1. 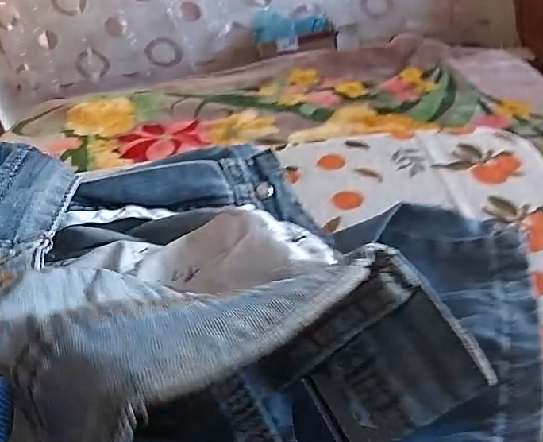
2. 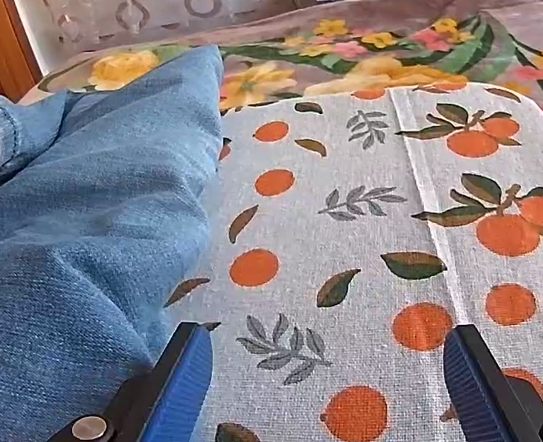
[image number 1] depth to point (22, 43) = 1.86 meters
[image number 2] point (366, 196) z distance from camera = 0.21 meters
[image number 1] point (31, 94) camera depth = 2.01 meters
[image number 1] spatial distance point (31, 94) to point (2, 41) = 0.30 meters
